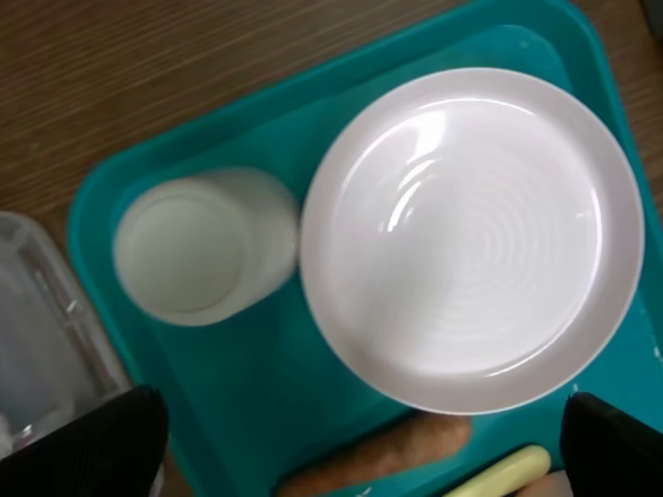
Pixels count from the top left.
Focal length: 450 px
Input: Someone who gets it wrong says the white cup is on which side of the gripper in the camera view, right or left?
Output: right
Input: Would the right arm have the shorter reach to the white cup, if arms stood at the photo's left and right edges?
Output: no
